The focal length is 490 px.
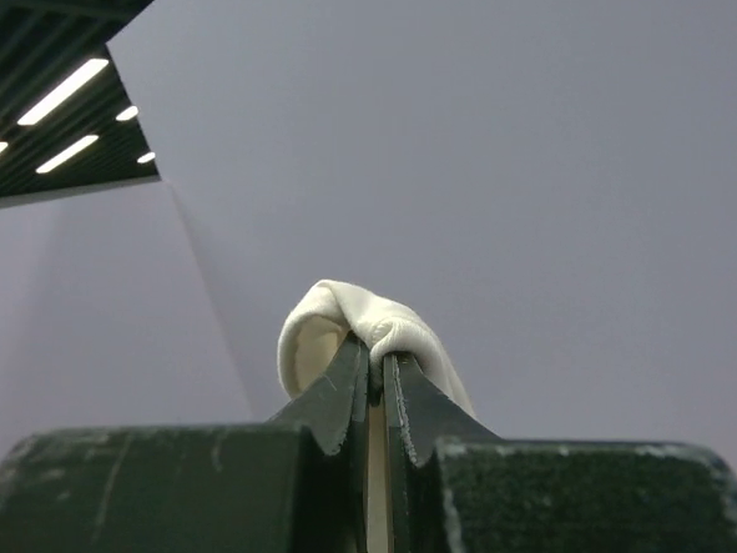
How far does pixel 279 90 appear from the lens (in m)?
0.739

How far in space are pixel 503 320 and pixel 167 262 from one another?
2.187 feet

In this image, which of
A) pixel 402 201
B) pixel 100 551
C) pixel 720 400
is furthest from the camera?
pixel 402 201

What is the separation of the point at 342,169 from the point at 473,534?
2.340 ft

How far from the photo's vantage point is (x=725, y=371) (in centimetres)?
52.7

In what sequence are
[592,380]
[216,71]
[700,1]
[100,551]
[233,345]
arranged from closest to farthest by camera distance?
[100,551] < [700,1] < [592,380] < [216,71] < [233,345]

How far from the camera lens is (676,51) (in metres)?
0.462

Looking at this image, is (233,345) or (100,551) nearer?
(100,551)

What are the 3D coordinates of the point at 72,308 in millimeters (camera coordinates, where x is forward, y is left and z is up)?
(856, 512, -56)

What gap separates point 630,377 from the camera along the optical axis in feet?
1.916

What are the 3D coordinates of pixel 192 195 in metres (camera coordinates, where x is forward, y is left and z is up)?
(0.937, 0.333, 0.153)

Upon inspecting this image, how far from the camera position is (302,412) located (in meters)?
0.085

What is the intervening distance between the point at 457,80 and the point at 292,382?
524mm

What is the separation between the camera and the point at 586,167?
21.21 inches

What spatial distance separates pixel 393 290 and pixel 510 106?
1.003 ft

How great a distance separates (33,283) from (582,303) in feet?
2.804

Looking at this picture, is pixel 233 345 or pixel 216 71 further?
pixel 233 345

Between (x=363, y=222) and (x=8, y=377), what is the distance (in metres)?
0.617

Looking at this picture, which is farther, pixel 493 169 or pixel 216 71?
pixel 216 71

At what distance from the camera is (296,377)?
6.14 inches

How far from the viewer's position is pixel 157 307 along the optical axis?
3.120 feet

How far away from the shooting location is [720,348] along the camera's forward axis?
523 mm

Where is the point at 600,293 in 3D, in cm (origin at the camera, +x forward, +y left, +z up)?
(57.4, -27.6, -2.1)
